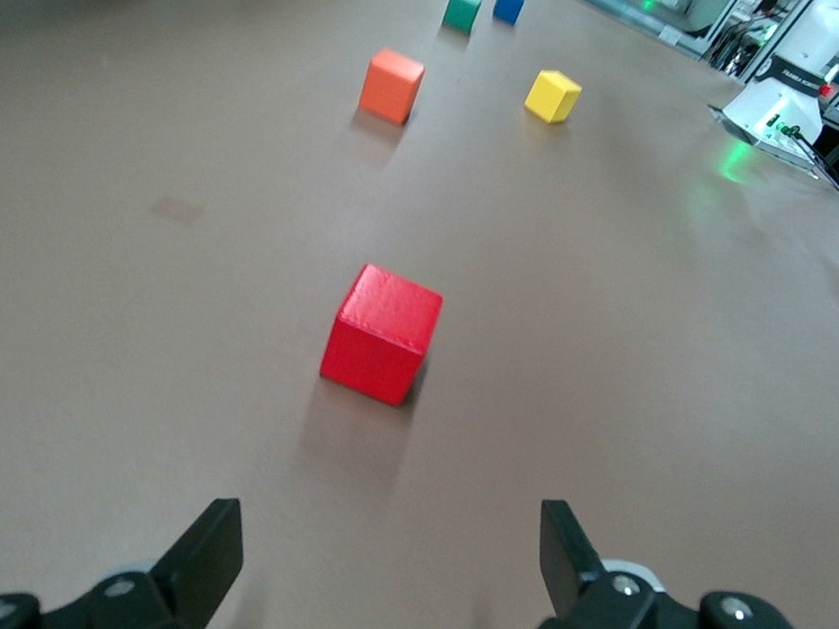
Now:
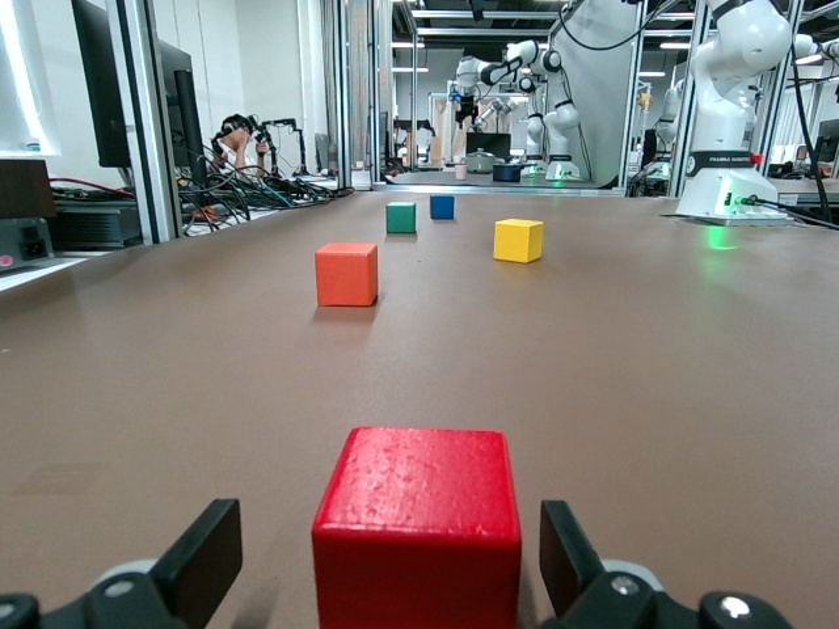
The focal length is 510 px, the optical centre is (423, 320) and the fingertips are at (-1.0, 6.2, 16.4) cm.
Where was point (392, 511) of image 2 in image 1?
[374, 319]
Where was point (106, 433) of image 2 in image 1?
[200, 181]
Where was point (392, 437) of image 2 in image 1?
[384, 276]
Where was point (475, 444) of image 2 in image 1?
[425, 299]
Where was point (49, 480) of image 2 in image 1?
[169, 208]
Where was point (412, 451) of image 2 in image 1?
[392, 290]
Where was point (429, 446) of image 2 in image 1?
[402, 290]
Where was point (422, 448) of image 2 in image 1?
[398, 291]
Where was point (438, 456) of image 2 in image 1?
[404, 298]
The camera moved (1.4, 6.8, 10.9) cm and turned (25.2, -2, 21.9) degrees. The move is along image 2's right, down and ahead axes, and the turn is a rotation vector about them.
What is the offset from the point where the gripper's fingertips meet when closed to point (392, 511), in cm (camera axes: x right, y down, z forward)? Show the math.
In image 1: (374, 319)
Lens distortion: small
With the camera's turn undone = (374, 319) rotated by (-25.2, 2, -21.9) degrees = (437, 570)
Parallax in y = 570 - 511 = 59 px
Pixels from centre = 570 - 320 = 250 px
Depth = (focal length * move down - pixels from centre * move ahead) / parallax = (510 * 6.8 - 250 * 10.9) / 59 = (3468 - 2725) / 59 = 743 / 59 = 12.6 cm
Right of the camera = (x - centre x) * depth / focal length = (392 - 423) * 12.6 / 510 = -0.8 cm
Down from the camera = (y - centre y) * depth / focal length = (511 - 320) * 12.6 / 510 = 4.7 cm
From the fingertips = (right, down, depth) - fingertips = (-0.8, 4.7, 12.6) - (-1.0, 6.2, 16.4) = (0.2, -1.5, -3.8) cm
Between the fingers? maybe
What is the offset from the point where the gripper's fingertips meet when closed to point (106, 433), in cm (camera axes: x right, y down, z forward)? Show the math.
In image 1: (200, 181)
Lens distortion: small
With the camera's turn undone = (200, 181) rotated by (-25.2, 2, -21.9) degrees = (225, 495)
Parallax in x = 225 - 106 = 119 px
Pixels from centre = 225 - 423 = -198 px
Depth = (focal length * move right - pixels from centre * move ahead) / parallax = (510 * 1.4 - (-198) * 10.9) / 119 = (714 - (-2158.2)) / 119 = 2872.2 / 119 = 24.1 cm
Right of the camera ≈ -15.2 cm
Down from the camera ≈ 5.4 cm
From the fingertips = (right, down, depth) - fingertips = (-15.2, 5.4, 24.1) - (-1.0, 6.2, 16.4) = (-14.2, -0.8, 7.7) cm
Between the fingers? no
